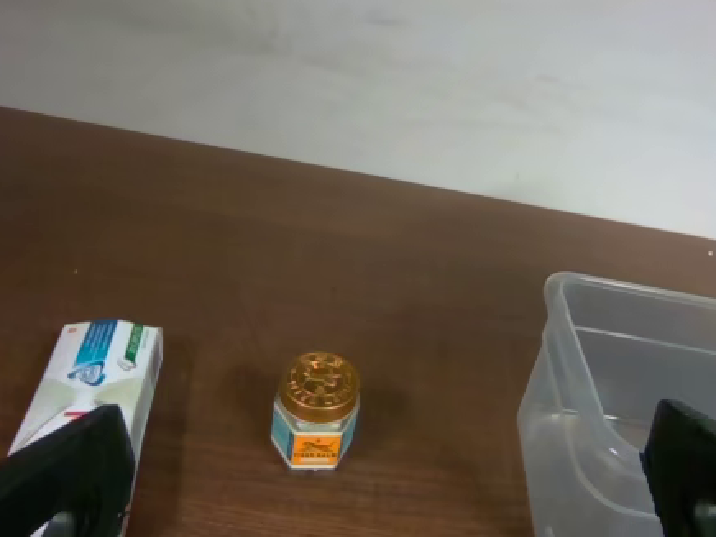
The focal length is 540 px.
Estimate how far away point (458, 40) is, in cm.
55.1
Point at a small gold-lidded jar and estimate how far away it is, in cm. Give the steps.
Pixel: (317, 394)
Opposite edges: (303, 469), (326, 353)
Size in the image = sqrt((326 - 303)^2 + (469 - 353)^2) = 118 px
Actual size: about 6.0 cm
Depth = focal length * actual size / size in the image = 540 * 6.0 / 118 = 27.5 cm
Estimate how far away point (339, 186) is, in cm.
58.2
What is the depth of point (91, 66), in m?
0.578
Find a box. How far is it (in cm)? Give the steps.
Pixel: (105, 362)
Opposite edges: (43, 380), (150, 405)
Size in the image = sqrt((150 - 43)^2 + (405 - 380)^2) = 110 px
Actual size: about 5.2 cm
Depth = focal length * actual size / size in the image = 540 * 5.2 / 110 = 25.5 cm
